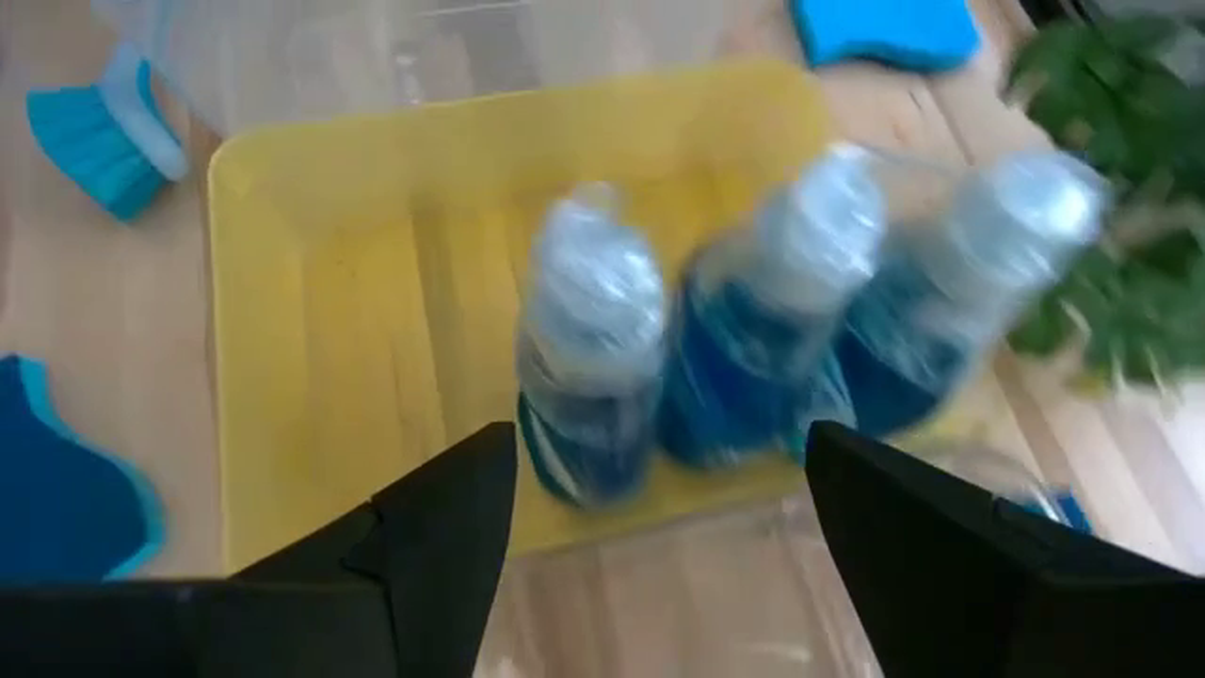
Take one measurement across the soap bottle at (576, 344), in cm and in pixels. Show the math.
True span: about 3.4 cm
Endpoints: (516, 341), (663, 349)
Span in the image = sqrt((663 - 516)^2 + (349 - 341)^2) = 147 px
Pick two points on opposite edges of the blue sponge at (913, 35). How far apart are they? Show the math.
True span: about 10.9 cm
Endpoints: (799, 35), (978, 35)
Span in the image = 978 - 799 = 179 px
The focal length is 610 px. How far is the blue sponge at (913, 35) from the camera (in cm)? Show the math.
Distance from the camera = focal length * true span / span in the image = 610 * 10.9 / 179 = 37.1 cm
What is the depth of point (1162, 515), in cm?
28.1
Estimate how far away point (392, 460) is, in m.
0.264
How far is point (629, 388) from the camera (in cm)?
14.0
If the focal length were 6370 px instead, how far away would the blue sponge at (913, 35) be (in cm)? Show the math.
Distance from the camera = focal length * true span / span in the image = 6370 * 10.9 / 179 = 387.9 cm
